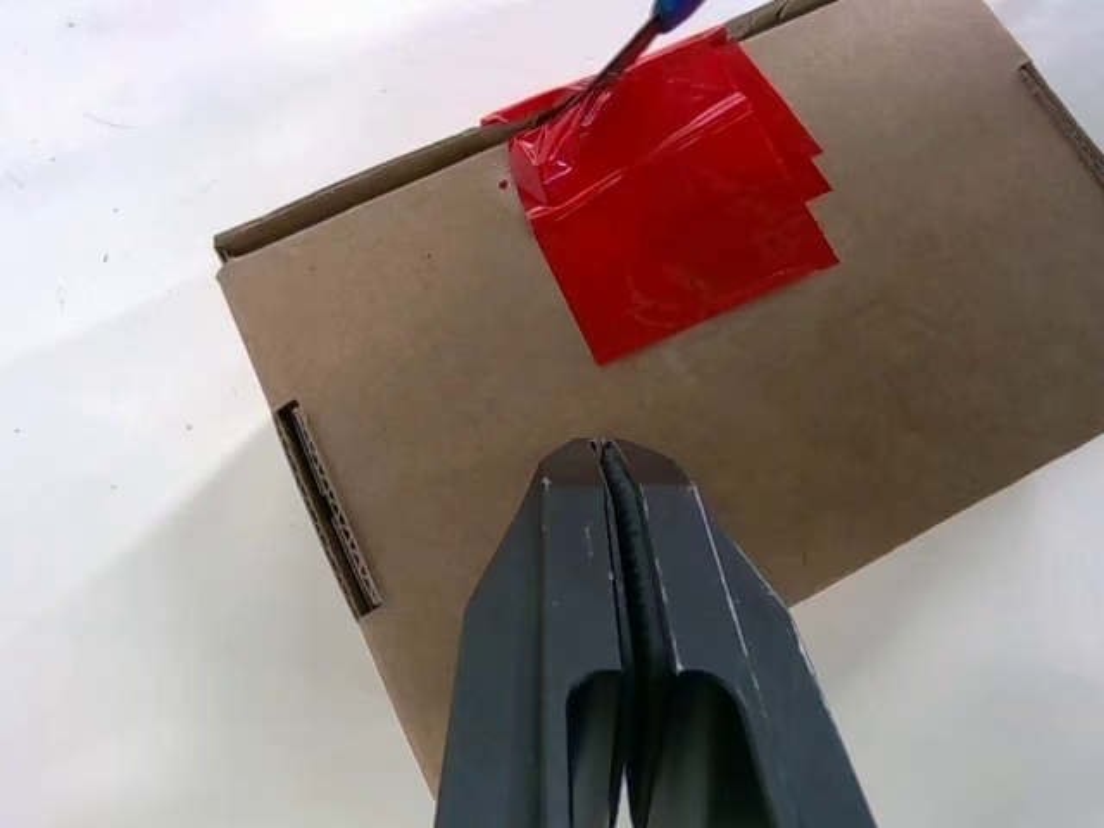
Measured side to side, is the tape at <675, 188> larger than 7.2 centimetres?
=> No.
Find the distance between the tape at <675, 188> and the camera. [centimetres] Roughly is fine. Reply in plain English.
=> The tape at <675, 188> sits 11 centimetres from the camera.
